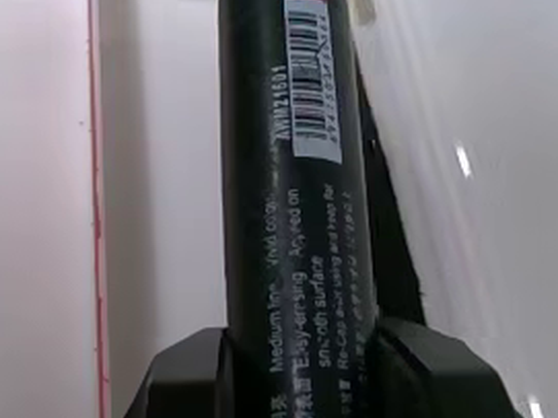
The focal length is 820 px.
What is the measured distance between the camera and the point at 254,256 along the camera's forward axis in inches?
3.71

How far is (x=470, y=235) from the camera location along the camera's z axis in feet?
0.449

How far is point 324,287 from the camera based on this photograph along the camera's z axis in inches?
3.56

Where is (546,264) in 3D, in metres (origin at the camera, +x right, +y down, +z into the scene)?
(0.041, 0.009, 0.126)

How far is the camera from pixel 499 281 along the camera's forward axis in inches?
5.12

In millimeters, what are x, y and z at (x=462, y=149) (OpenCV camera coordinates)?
(32, -10, 147)

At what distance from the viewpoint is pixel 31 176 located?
0.147 metres

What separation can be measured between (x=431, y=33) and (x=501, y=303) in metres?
0.060

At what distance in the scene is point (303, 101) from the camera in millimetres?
103

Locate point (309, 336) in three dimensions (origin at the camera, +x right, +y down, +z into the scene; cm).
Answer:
(0.3, 1.4, 8.6)

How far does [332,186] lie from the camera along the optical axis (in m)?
0.099

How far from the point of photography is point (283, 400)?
82mm

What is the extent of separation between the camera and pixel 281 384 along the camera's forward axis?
0.083 meters

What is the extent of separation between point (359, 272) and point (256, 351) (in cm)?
1.6

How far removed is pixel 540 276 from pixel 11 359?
8.4cm

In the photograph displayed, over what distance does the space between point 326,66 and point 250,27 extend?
0.011 m
